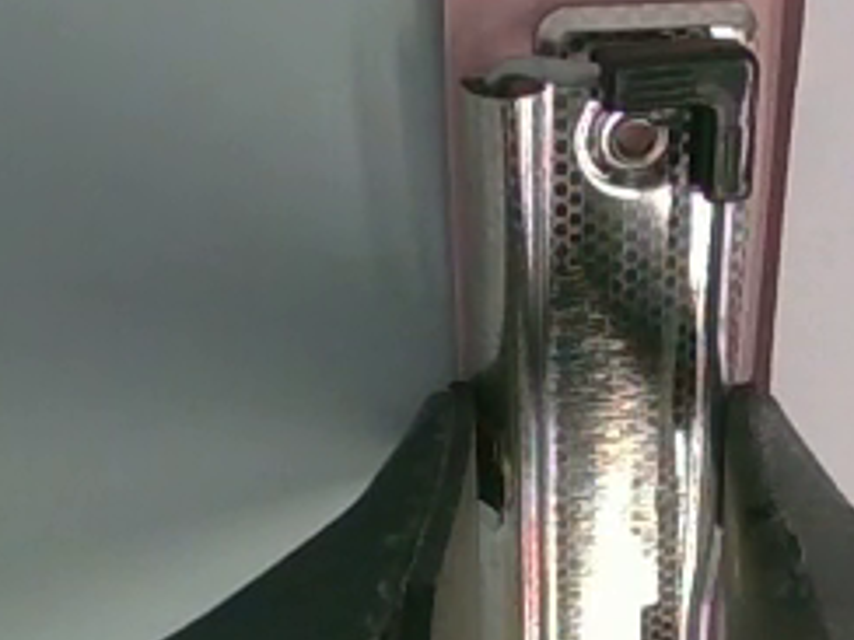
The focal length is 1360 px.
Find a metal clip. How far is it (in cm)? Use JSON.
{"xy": [607, 148], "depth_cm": 12.7}
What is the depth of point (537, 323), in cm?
13.1
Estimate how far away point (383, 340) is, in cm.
14.3
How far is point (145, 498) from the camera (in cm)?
13.6
